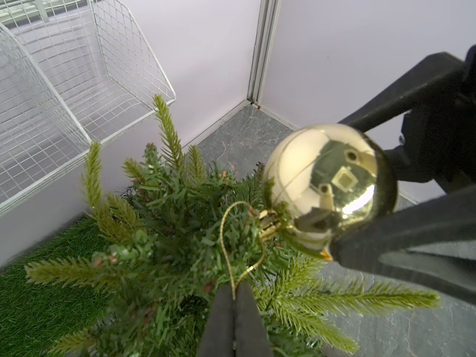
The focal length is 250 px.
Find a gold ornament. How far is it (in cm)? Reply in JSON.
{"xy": [329, 174], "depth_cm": 9.1}
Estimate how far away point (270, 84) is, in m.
0.77
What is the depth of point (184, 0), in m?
0.45
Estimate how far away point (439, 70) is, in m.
0.11
